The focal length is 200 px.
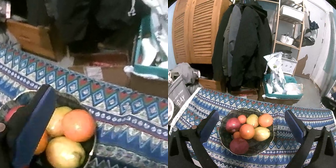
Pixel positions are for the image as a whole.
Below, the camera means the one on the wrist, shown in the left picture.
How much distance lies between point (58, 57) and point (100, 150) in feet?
2.451

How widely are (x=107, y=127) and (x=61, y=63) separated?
702 mm

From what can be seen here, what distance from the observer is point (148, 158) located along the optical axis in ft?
1.163

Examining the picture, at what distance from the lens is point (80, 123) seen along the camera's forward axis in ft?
1.144

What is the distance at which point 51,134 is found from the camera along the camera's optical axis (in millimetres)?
384

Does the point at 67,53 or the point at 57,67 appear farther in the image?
the point at 67,53

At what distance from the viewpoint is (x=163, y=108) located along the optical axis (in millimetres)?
409

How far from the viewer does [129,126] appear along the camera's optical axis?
39.1cm

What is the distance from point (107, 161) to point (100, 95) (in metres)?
0.171

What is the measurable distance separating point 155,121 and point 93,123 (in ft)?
0.455

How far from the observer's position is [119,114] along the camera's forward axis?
0.436 meters

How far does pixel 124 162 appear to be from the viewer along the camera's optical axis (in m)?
0.350

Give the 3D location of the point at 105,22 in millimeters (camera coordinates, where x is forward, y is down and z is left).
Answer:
(700, -226, -79)

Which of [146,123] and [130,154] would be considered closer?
[130,154]

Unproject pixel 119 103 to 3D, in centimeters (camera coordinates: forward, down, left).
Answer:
(45.4, 4.5, -8.0)

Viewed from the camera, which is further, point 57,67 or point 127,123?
point 57,67

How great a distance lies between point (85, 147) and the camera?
366 millimetres
